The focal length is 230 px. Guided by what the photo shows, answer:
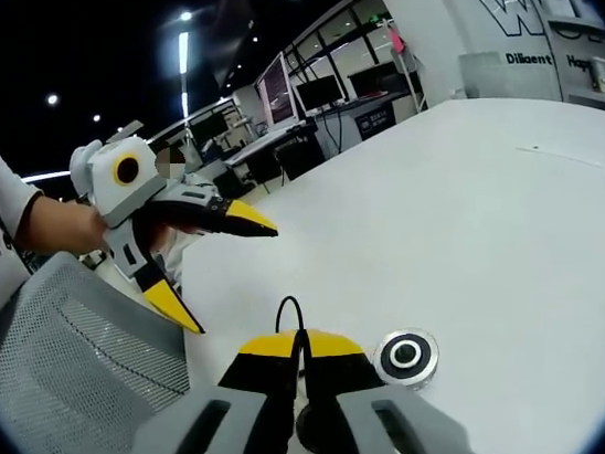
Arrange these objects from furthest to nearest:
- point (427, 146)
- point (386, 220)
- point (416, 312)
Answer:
point (427, 146), point (386, 220), point (416, 312)

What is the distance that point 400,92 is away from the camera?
6.367ft

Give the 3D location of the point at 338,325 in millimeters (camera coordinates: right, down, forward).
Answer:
(30, 80, 177)

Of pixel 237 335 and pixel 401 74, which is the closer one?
pixel 237 335

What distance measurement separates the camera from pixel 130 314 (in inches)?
8.18

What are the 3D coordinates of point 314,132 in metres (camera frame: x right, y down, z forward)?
(0.043, -0.334, 0.775)

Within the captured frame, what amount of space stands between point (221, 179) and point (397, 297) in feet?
12.533

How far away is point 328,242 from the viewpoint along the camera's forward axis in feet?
0.941

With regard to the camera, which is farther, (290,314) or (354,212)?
(354,212)

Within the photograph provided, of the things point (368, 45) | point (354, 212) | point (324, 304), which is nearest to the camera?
point (324, 304)

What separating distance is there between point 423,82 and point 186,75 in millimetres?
3621

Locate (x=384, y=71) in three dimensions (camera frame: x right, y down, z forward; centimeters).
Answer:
(112.8, -206.6, 248.2)

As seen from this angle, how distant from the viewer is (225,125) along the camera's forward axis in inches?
126.65

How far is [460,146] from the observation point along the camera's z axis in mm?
359

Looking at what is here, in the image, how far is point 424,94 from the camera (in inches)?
78.24

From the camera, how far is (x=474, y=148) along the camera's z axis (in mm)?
329

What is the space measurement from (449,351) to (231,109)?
18.685 ft

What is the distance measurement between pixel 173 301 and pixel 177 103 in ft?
17.976

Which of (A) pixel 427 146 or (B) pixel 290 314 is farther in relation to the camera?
(A) pixel 427 146

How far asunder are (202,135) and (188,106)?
2.173 meters

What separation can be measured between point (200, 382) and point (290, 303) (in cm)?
12.1

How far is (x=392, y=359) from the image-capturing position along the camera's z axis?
0.116 meters

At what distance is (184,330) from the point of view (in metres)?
0.241
